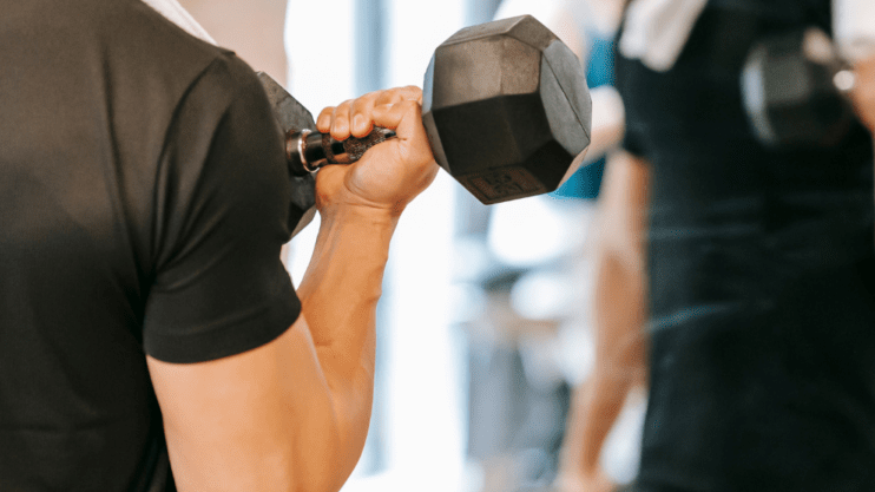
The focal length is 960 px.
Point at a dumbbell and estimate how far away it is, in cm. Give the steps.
Position in the image: (468, 117)
Edges: (285, 156), (587, 92)
Span in the image = √((587 − 285)² + (156 − 92)²) = 309 px
True span ≈ 25.0 cm
Depth = focal length × true span / span in the image = 960 × 25.0 / 309 = 77.7 cm
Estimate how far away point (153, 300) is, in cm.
65.0
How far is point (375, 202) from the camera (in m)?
0.831
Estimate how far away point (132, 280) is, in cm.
64.1
